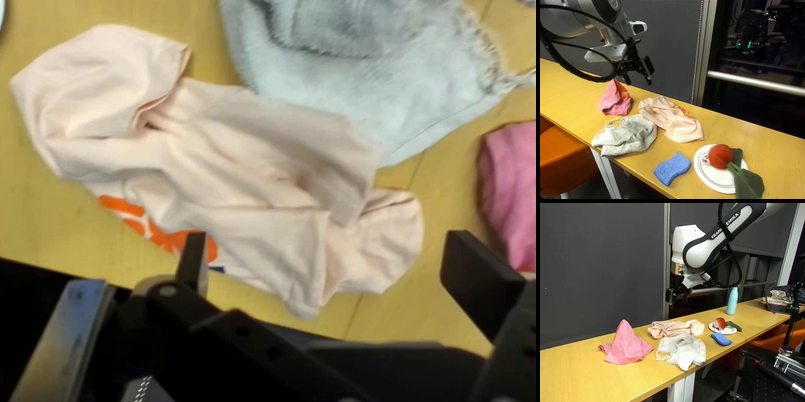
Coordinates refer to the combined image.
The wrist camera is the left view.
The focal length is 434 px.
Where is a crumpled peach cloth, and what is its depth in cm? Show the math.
Location: (202, 155)
Endpoints: (24, 67), (411, 263)
Span in pixels = √((411 - 24)² + (263 - 67)²) = 434 px
True span ≈ 36.1 cm
Distance = focal length × true span / span in pixels = 434 × 36.1 / 434 = 36.1 cm
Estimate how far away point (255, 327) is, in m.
0.09
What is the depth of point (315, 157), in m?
0.35
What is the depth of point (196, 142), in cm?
35.8
